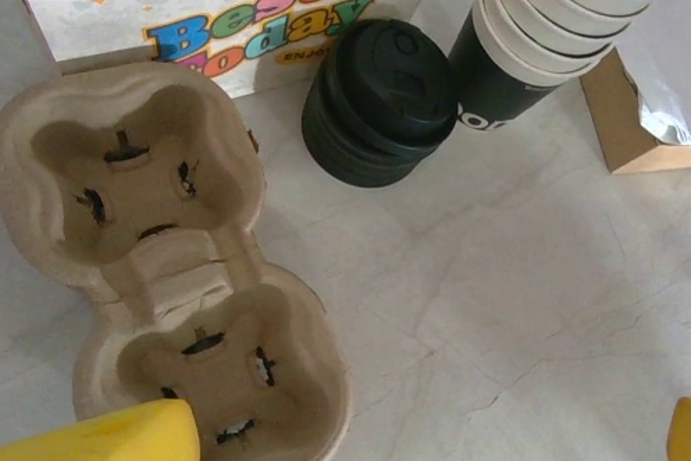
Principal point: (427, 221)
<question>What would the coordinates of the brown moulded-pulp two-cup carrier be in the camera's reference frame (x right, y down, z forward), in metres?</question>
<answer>(-0.161, -0.027, 0.291)</answer>
